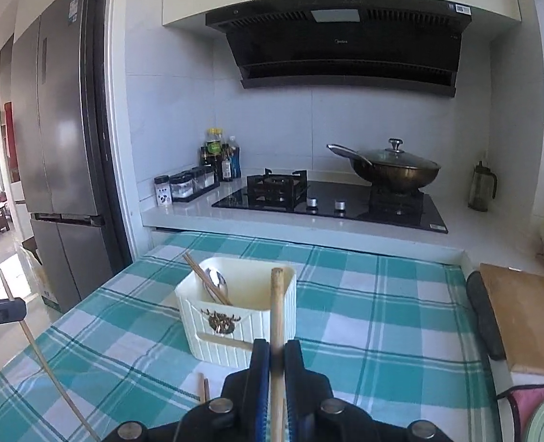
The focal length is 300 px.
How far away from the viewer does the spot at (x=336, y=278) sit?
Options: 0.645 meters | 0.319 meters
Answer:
0.645 meters
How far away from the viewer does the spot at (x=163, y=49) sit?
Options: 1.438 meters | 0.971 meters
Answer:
0.971 meters
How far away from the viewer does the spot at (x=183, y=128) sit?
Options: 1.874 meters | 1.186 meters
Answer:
1.186 meters
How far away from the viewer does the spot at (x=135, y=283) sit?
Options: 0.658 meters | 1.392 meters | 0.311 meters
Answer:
0.658 meters
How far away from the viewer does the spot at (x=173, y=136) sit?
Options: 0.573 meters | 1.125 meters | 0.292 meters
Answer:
1.125 meters
